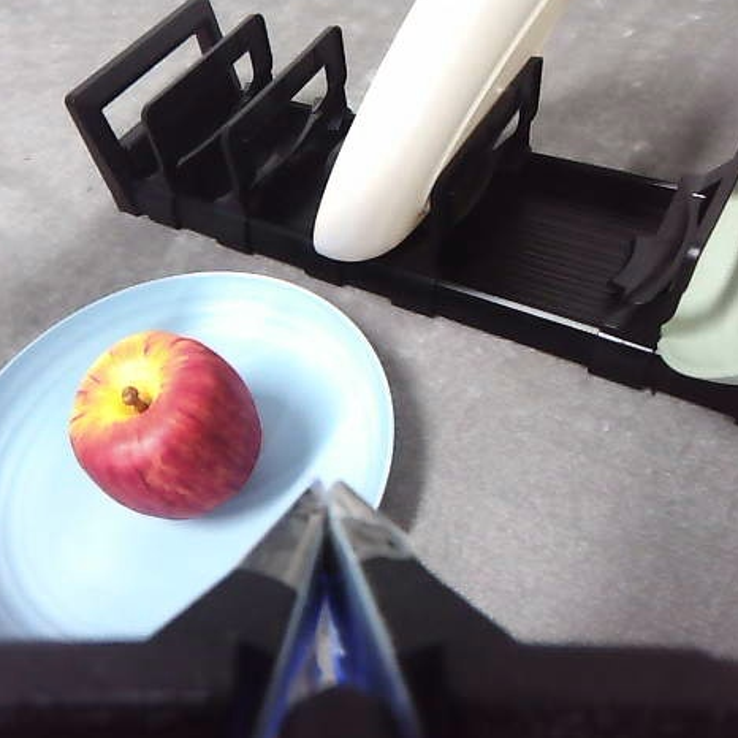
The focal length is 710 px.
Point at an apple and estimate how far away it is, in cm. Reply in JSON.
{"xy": [165, 431], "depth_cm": 25.3}
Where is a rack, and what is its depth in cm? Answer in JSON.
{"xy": [566, 257], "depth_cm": 35.2}
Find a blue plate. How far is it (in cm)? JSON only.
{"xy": [41, 558], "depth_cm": 29.8}
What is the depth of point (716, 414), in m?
0.293
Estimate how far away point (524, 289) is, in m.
0.344
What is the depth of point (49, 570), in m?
0.295
